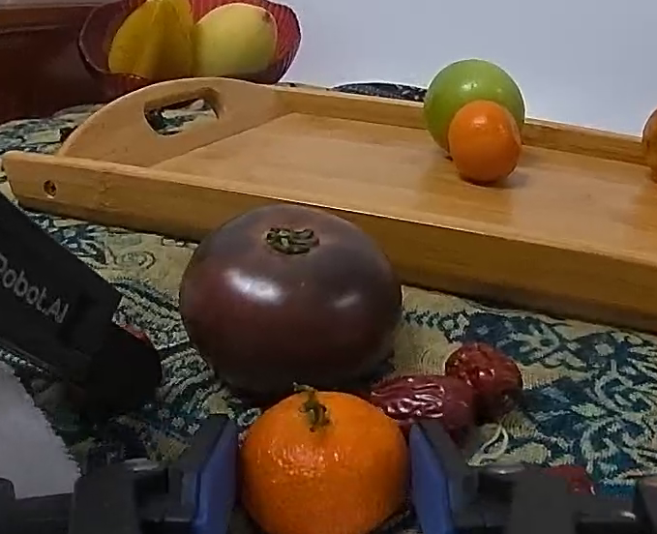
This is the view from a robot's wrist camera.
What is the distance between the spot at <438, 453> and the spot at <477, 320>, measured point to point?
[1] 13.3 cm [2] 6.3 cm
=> 1
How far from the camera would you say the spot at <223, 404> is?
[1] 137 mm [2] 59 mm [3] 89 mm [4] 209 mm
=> 4
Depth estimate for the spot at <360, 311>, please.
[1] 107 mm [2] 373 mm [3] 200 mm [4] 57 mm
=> 3
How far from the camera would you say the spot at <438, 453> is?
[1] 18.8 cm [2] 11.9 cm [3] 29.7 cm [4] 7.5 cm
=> 2
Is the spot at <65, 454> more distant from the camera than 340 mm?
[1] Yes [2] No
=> 2
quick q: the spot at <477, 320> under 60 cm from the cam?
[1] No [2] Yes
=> 2
